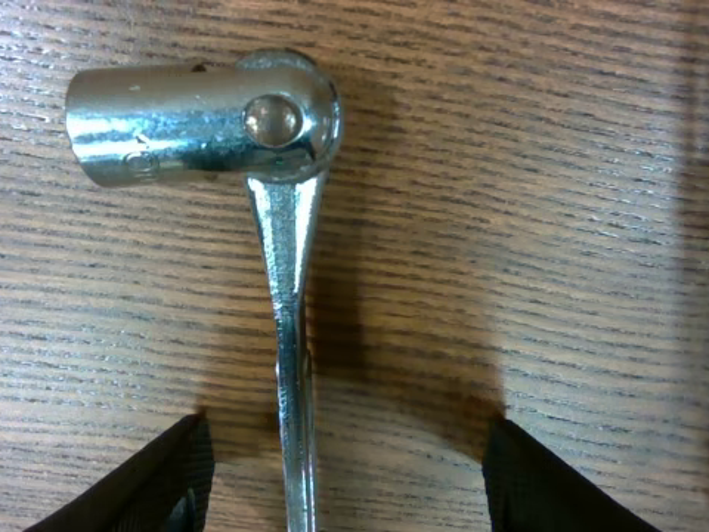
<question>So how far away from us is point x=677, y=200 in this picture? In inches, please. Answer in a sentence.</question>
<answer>The distance from the camera to point x=677, y=200 is 3.2 inches.</answer>
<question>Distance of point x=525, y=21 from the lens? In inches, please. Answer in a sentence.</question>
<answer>From the viewpoint of this photo, point x=525, y=21 is 2.8 inches away.</answer>
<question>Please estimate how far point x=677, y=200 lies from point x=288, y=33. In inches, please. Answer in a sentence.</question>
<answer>Measured in 3D, the distance from point x=677, y=200 to point x=288, y=33 is 2.7 inches.</answer>
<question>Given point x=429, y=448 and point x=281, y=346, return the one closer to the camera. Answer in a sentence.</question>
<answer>Measured from the camera, the closer of point x=429, y=448 and point x=281, y=346 is point x=281, y=346.</answer>
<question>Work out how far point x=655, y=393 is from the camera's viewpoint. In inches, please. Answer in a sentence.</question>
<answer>Looking through the camera, point x=655, y=393 is about 3.7 inches away.</answer>
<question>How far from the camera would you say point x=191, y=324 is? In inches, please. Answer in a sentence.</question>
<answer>The distance from the camera to point x=191, y=324 is 3.5 inches.</answer>
